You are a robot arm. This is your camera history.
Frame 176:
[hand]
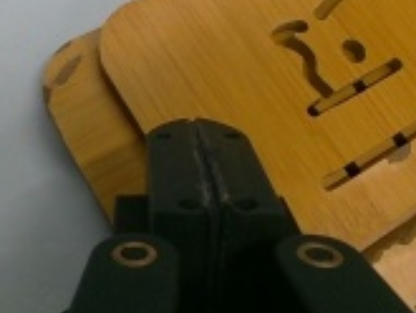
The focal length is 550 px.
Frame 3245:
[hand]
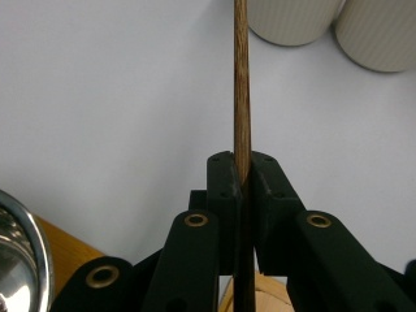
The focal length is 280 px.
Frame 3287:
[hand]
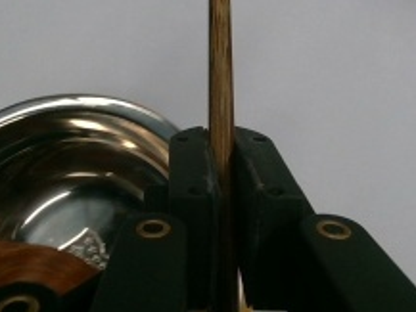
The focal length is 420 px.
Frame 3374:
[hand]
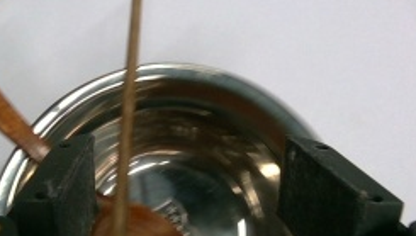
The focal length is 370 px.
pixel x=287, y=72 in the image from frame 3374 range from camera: 23.6cm
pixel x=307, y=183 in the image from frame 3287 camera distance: 21.8cm
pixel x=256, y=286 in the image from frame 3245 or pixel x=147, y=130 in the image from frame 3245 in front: pixel x=256, y=286 in the image from frame 3245
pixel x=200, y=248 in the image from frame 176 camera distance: 7.8cm
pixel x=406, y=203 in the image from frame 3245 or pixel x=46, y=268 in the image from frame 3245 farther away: pixel x=406, y=203 in the image from frame 3245
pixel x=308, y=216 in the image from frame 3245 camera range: 7.1cm
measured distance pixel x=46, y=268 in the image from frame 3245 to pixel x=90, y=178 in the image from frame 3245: 8.2cm
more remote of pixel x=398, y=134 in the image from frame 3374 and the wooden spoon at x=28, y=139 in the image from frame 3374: pixel x=398, y=134 in the image from frame 3374
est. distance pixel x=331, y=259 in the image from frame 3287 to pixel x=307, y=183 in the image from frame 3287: 15.6cm
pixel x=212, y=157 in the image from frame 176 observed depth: 9.1cm
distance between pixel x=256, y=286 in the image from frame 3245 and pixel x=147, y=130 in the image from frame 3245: 14.2cm
